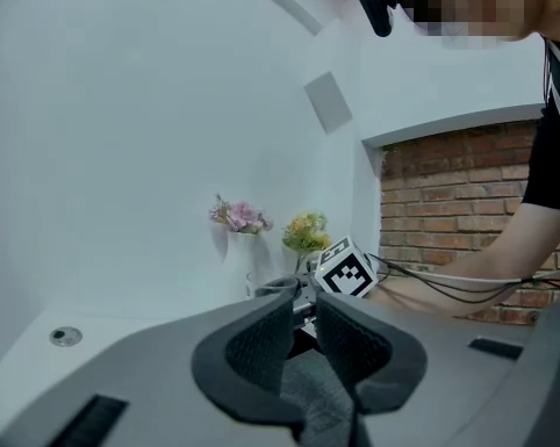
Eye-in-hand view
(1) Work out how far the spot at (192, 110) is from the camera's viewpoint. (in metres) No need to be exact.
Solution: 0.40
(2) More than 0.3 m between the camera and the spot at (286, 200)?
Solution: yep
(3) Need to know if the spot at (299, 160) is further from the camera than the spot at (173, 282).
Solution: yep
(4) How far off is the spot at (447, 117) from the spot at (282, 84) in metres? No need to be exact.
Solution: 0.60
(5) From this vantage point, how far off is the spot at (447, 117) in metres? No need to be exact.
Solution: 0.35
